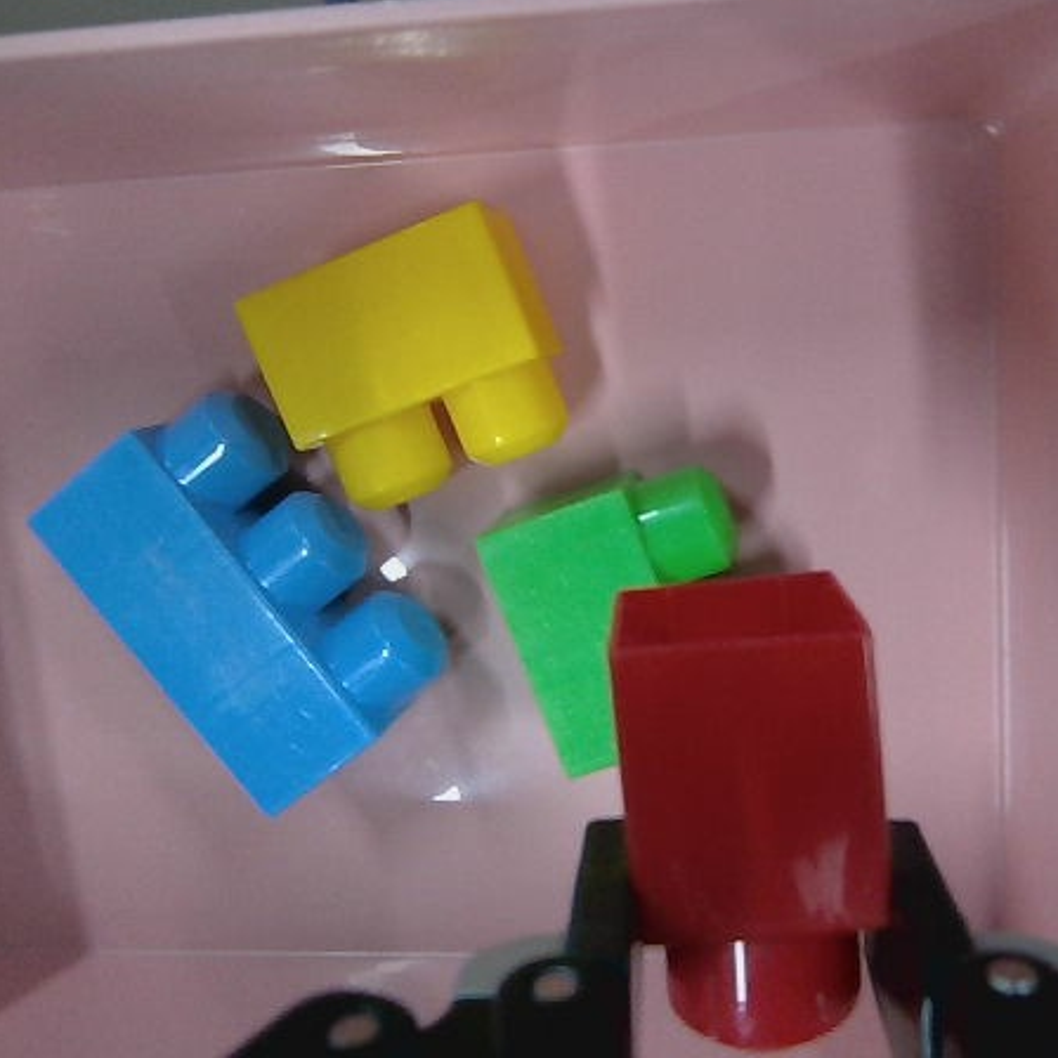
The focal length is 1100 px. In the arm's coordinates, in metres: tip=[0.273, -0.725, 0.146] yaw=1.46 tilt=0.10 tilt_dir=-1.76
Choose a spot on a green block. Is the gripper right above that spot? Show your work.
Green block: at (558, 560)
Going straight down, the gripper lands at: (751, 886)
Gap right in the picture ≈ -0.047 m
Gap up in the picture ≈ 0.032 m
Picture right, in the arm's axes = (cos(yaw), sin(yaw)) = (cos(1.46), sin(1.46)) = (0.111, 0.994)
Picture up, in the arm's axes = (-sin(yaw), cos(yaw)) = (-0.994, 0.111)
Move = gap right * picture right + gap up * picture up = -0.047 * (0.111, 0.994) + 0.032 * (-0.994, 0.111) = (-0.037, -0.043) m
Target = tip + move = (0.273, -0.725) + (-0.037, -0.043) = (0.236, -0.768) m
Length of the move = sqrt((-0.037)^2 + (-0.043)^2) = 0.057 m
Lined up (within 0.02 m)? 0.057 >= 0.02, so no
